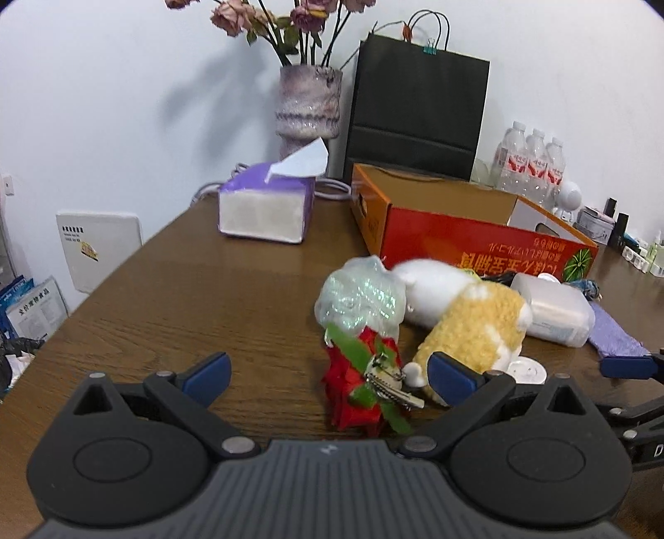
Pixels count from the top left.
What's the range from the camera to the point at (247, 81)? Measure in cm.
About 58.9 centimeters
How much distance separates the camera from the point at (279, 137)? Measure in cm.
About 65.4 centimeters
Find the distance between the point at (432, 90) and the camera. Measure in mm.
About 491 millimeters
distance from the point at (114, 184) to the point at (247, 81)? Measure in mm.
About 487 millimeters
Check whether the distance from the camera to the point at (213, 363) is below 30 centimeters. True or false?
True
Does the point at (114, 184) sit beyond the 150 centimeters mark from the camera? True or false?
False
